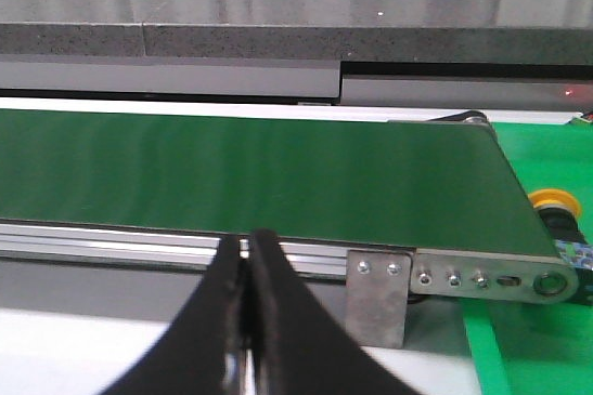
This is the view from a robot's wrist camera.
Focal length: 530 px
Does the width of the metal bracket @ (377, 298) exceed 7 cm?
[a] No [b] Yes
a
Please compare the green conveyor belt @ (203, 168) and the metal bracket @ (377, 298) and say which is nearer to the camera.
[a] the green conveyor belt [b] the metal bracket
b
